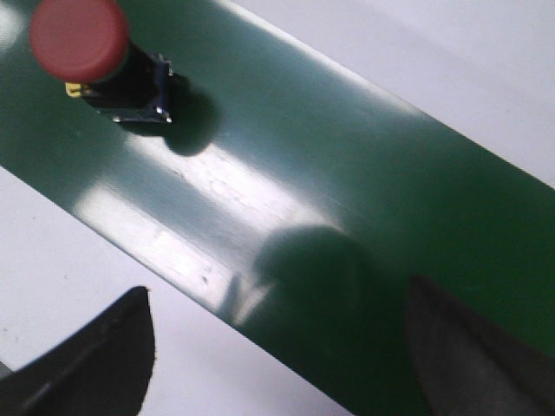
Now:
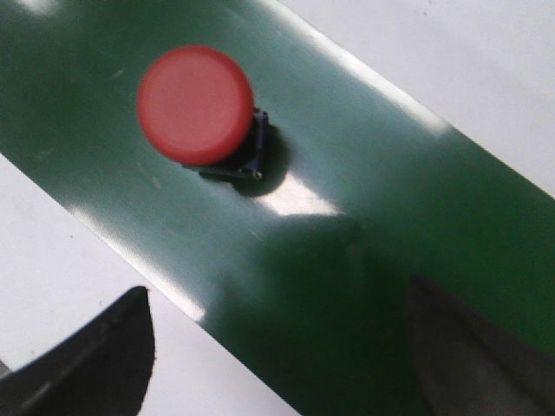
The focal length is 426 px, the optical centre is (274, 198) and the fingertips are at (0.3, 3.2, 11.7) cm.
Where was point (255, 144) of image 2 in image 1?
[152, 80]
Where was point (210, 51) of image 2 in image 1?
out of view
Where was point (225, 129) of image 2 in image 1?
[101, 51]
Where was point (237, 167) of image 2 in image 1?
[142, 105]
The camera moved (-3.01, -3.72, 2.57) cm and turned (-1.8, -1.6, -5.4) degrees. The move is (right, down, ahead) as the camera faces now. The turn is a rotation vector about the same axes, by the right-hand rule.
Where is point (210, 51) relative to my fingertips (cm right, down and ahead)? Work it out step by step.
Same point in image 1: out of view, so can't triangulate
Depth by eye ~ 11.1 cm
Right of the camera = (x - centre x) * depth / focal length = (210 - 274) * 11.1 / 426 = -1.7 cm
Down from the camera = (y - centre y) * depth / focal length = (51 - 198) * 11.1 / 426 = -3.8 cm
From the fingertips = (right, down, depth) - fingertips = (-1.7, -3.8, 11.1) - (0.3, 3.2, 11.7) = (-2.0, -7.0, -0.6) cm
Between the fingers? no
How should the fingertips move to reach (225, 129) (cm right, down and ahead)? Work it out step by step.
Same point in image 1: (101, 51)
Lens distortion: small
Without the rotation = (101, 51) rotated by (1.8, 1.6, 5.4) degrees = (128, 22)
Disparity in y = 22 - 129 = -107 px
Pixels from centre = 22 - 198 = -176 px
Depth = (focal length * move down - pixels from centre * move ahead) / disparity = (426 * (-3.72) - (-176) * 2.57) / (-107) = (-1584.72 - (-452.32)) / (-107) = -1132.4 / (-107) = 10.6 cm
Right of the camera = (x - centre x) * depth / focal length = (225 - 274) * 10.6 / 426 = -1.2 cm
Down from the camera = (y - centre y) * depth / focal length = (129 - 198) * 10.6 / 426 = -1.7 cm
From the fingertips = (right, down, depth) - fingertips = (-1.2, -1.7, 10.6) - (0.3, 3.2, 11.7) = (-1.5, -4.9, -1.1) cm
Between the fingers? no
